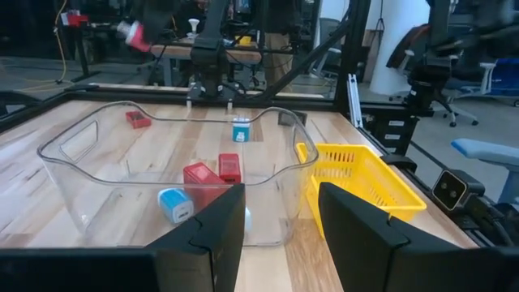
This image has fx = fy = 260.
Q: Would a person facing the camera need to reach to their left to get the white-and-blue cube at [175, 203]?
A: No.
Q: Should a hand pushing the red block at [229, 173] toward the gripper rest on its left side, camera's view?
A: Yes.
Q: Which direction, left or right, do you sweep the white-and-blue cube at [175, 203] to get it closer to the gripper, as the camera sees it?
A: Right.
